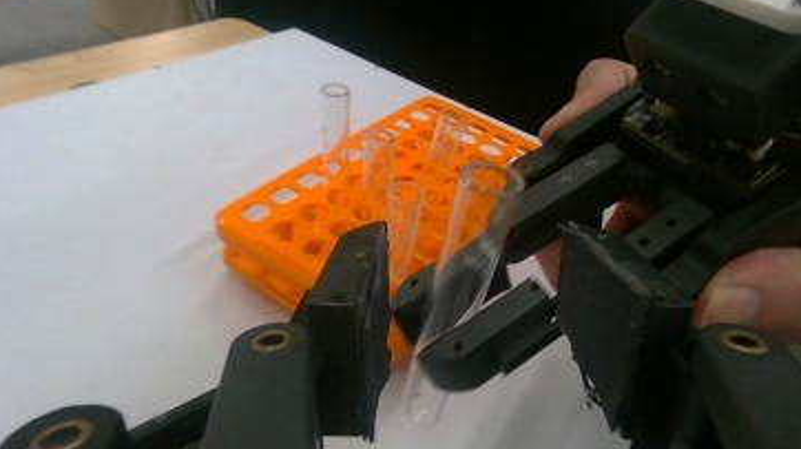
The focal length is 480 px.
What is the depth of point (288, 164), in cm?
38.8
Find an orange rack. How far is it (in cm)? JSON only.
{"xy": [282, 226], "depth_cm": 26.9}
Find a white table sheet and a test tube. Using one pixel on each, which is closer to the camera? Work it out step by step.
White table sheet: pixel (105, 306), depth: about 26.2 cm
Test tube: pixel (454, 268), depth: about 12.6 cm
Compare the depths: 12.6 < 26.2
Closer to the camera: test tube
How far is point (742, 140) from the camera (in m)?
0.124
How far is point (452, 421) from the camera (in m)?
0.257
